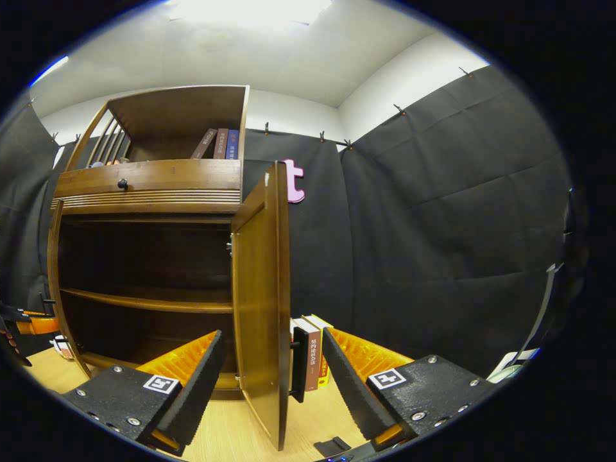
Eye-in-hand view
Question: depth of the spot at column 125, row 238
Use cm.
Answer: Close to 60.4cm.

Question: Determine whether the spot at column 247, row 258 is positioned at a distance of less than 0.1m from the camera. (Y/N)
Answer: N

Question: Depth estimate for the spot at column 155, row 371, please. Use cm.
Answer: Maybe 5.8cm.

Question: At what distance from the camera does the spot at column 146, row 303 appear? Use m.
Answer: The camera is 0.340m from the spot at column 146, row 303.

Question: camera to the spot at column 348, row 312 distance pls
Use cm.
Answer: Approximately 111.1cm.

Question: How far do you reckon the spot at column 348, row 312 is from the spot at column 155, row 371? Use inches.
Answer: Approximately 47.0in.

